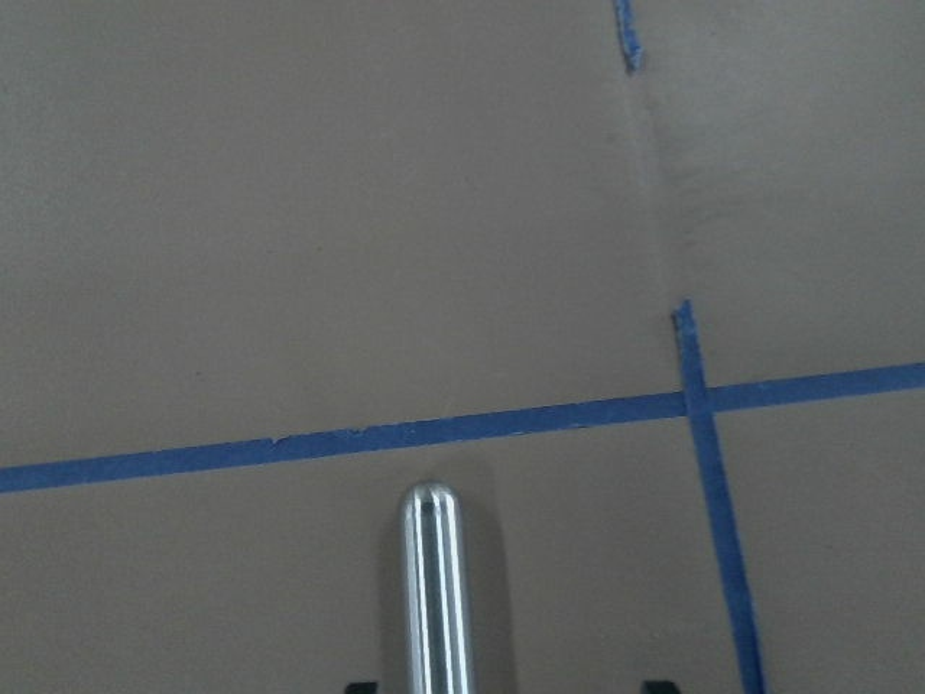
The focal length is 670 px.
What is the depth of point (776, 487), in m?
0.257
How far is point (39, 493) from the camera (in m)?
0.262
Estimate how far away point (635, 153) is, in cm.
28.5
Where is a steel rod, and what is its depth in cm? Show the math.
Pixel: (432, 592)
Endpoints: (404, 590), (468, 587)
Size in the image = sqrt((468 - 404)**2 + (590 - 587)**2) = 64 px
True size ~ 2.4 cm
Distance = focal length * true size / size in the image = 670 * 2.4 / 64 = 25.1 cm
